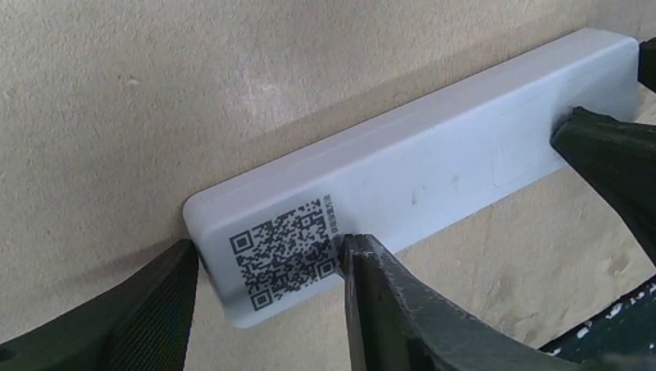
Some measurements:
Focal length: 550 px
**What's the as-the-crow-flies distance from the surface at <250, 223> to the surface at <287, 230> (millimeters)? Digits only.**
11

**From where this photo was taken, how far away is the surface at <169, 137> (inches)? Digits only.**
5.5

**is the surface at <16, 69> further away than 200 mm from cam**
No.

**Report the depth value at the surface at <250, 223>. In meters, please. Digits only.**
0.137

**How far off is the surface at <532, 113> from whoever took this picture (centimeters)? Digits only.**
16.4

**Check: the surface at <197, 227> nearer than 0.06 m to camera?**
No.

